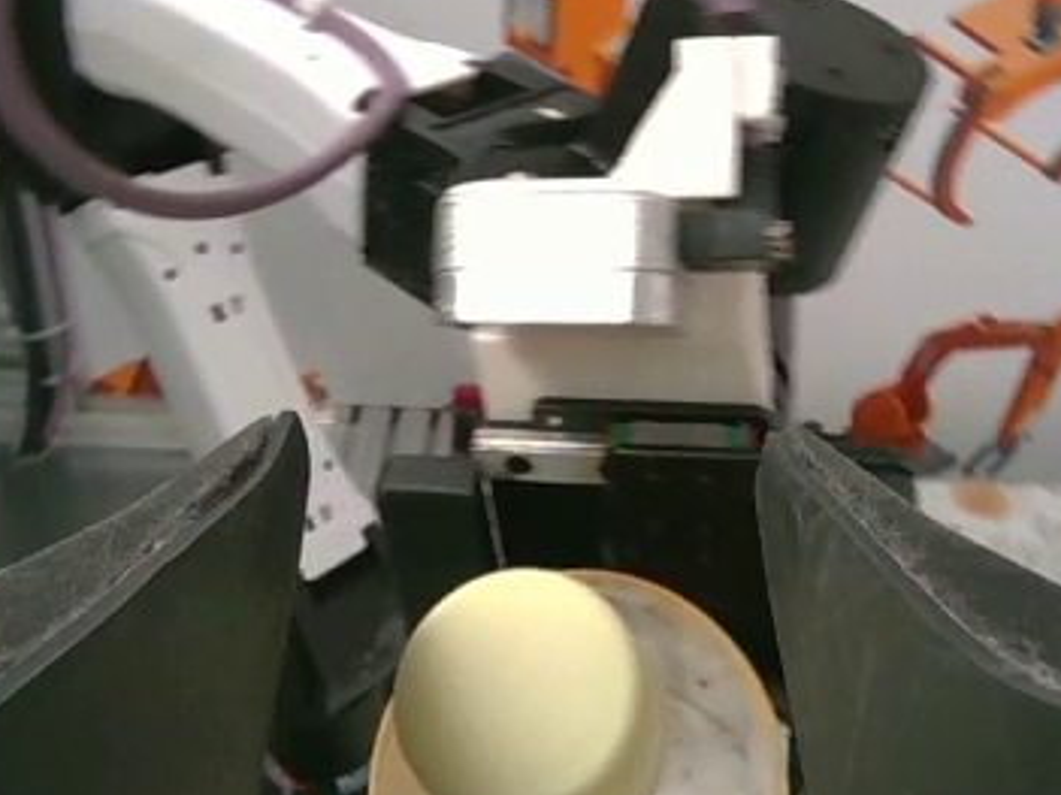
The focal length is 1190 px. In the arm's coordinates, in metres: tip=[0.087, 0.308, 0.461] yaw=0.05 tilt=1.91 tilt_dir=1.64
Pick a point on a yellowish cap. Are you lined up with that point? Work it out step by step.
Yellowish cap: pixel (524, 711)
Spot straight below the gripper: below the picture
Gap right in the picture: about 0.001 m
Gap up in the picture: about -0.028 m, ignoring height (the point only appears above the landing spot because of the viewpoint)
Picture right, in the arm's axes = (cos(yaw), sin(yaw)) = (cos(0.05), sin(0.05)) = (0.999, 0.050)
Picture up, in the arm's axes = (-sin(yaw), cos(yaw)) = (-0.050, 0.999)
Move = gap right * picture right + gap up * picture up = 0.001 * (0.999, 0.050) + (-0.028) * (-0.050, 0.999) = (0.002, -0.028) m
Target = tip + move = (0.087, 0.308) + (0.002, -0.028) = (0.089, 0.280) m
Length of the move = sqrt(0.002^2 + (-0.028)^2) = 0.028 m
Lined up (within 0.02 m)? 0.028 >= 0.02, so no
